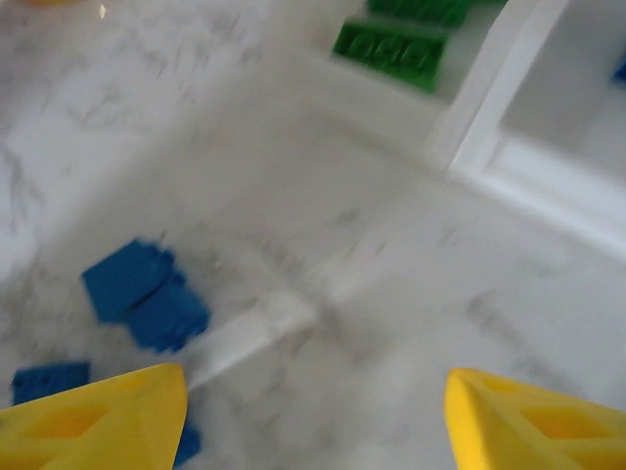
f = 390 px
The blue lego near [131, 273], when compared with the green lego near [405, 53] in the photo, sits on the left.
The small blue plastic brick near [172, 315], when compared with the green lego near [405, 53] in the photo, sits on the left.
The answer for where the small blue plastic brick near [172, 315] is vertically in the image relative to the green lego near [405, 53] is down.
Toward the green lego near [405, 53], the blue lego near [131, 273] must move in the image in this vertical direction: up.
